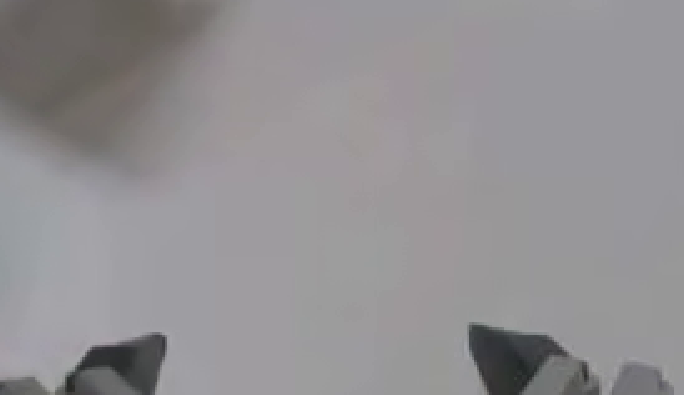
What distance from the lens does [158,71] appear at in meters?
0.64

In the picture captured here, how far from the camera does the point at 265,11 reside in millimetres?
594

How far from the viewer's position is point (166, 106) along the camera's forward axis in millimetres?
626

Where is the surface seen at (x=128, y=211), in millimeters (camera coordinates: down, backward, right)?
(10, -613, -160)

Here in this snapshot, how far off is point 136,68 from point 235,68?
100mm

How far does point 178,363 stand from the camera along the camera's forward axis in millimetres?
549

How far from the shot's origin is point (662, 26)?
0.46 metres

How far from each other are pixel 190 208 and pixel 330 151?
122 millimetres

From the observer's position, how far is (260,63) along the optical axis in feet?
1.91

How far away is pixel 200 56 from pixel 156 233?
0.14 metres

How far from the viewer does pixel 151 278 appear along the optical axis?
58.8cm

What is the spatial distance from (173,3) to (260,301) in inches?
10.56

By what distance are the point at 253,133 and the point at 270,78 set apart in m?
0.04

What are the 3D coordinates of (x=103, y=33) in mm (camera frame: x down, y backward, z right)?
(-135, -669, -197)

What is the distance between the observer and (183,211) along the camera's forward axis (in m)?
0.59

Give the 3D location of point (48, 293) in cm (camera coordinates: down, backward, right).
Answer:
(7.2, -61.8, -22.2)

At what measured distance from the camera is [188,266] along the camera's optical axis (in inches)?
22.38
